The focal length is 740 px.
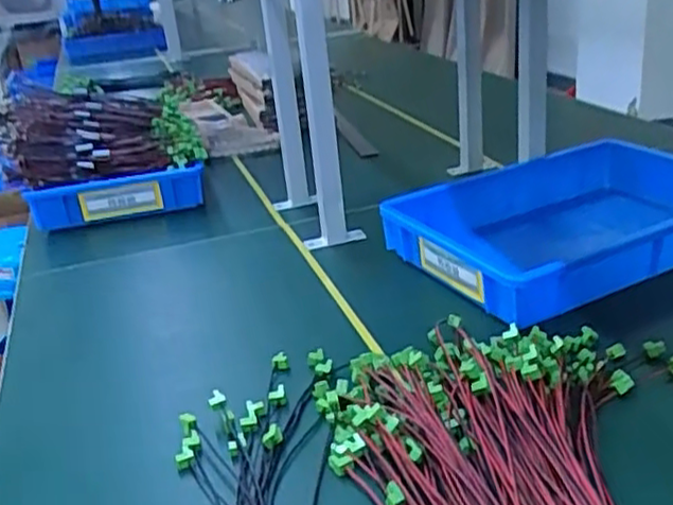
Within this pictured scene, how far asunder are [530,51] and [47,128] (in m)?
0.759

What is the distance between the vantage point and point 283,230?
1.089 metres

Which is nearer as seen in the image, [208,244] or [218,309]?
[218,309]

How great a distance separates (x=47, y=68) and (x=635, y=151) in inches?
61.42

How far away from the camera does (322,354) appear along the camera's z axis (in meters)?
0.778

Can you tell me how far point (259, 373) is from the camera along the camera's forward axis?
757 millimetres

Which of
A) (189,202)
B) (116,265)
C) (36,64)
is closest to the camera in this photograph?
(116,265)

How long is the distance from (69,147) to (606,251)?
75.9cm

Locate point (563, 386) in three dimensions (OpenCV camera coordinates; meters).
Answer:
(0.214, 0.126, 0.689)

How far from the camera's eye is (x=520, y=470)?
57.8cm

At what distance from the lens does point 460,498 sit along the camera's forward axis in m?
0.571

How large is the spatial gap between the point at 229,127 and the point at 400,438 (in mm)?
982

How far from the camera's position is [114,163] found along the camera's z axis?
107.0 centimetres

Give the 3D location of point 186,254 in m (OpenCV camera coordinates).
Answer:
(-0.214, 0.002, 1.058)

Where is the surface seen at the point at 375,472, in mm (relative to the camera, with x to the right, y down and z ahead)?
(33, 186, 624)

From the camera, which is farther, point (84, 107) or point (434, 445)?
point (84, 107)

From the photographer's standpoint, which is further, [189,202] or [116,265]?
[189,202]

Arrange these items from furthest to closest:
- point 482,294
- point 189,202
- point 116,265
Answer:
point 189,202, point 116,265, point 482,294

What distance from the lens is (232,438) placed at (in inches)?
26.56

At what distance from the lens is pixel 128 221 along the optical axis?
1180mm

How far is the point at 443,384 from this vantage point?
68.7 centimetres

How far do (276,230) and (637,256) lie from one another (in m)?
0.495

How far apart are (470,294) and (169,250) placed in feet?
1.468
